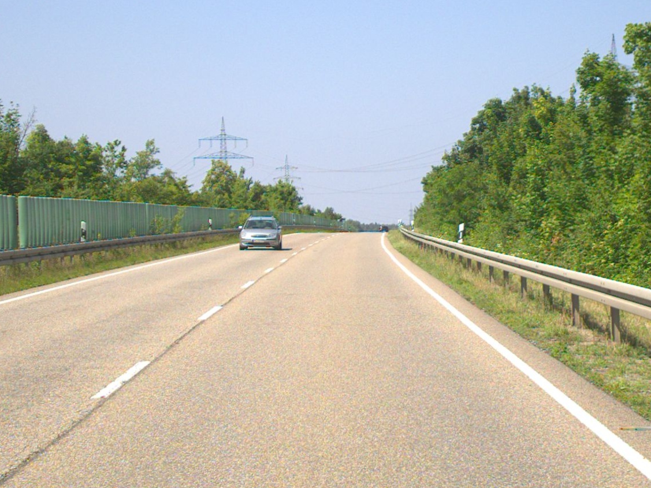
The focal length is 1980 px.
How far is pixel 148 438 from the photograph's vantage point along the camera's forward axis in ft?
43.6

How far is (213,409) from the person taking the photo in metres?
15.3

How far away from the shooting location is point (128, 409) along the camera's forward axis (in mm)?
15203

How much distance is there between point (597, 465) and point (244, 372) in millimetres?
7068

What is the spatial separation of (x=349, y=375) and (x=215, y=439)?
18.0 feet

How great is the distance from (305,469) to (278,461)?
43 centimetres

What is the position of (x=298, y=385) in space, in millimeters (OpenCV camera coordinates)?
(-235, 1235, 17426)

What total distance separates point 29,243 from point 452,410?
1187 inches

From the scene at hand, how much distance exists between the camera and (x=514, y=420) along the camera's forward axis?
14671 millimetres

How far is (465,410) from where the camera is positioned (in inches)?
606

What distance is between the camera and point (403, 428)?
1405cm

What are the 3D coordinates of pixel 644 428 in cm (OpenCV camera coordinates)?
(227, 131, 1407)

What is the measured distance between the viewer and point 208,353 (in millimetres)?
21136

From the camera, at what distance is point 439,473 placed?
1168 centimetres

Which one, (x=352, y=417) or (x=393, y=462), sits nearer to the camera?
(x=393, y=462)

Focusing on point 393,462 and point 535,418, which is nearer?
point 393,462

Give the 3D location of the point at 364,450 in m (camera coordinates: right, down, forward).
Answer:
(0.25, 1.32, 12.75)

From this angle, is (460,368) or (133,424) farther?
(460,368)

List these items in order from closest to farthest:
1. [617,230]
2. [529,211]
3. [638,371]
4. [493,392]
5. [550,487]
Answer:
1. [550,487]
2. [493,392]
3. [638,371]
4. [617,230]
5. [529,211]

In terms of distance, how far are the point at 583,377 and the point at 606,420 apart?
3.97 metres

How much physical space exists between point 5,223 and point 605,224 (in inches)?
694

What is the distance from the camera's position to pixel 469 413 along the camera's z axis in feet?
49.8

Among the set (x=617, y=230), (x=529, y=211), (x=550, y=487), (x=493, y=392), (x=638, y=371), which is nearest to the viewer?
(x=550, y=487)
